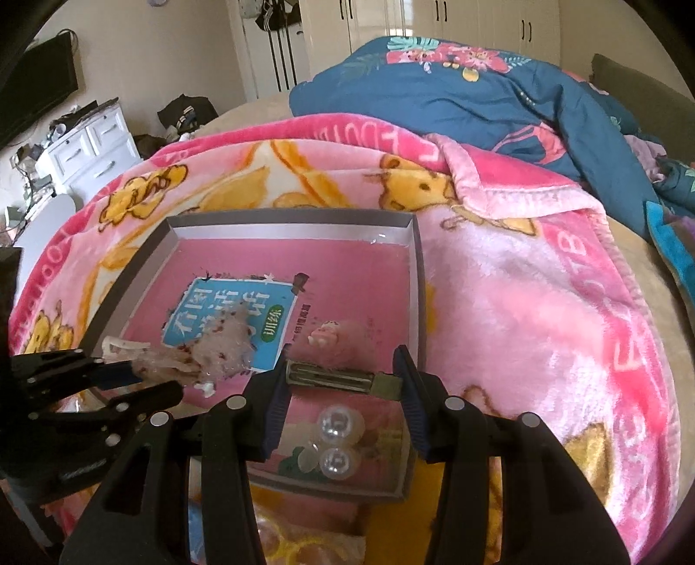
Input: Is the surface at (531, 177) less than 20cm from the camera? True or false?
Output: False
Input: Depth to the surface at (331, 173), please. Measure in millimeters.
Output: 340
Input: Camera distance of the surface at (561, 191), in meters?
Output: 0.26
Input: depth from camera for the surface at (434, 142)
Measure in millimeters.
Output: 327
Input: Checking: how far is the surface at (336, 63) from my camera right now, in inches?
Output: 70
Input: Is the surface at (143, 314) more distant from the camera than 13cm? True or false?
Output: True
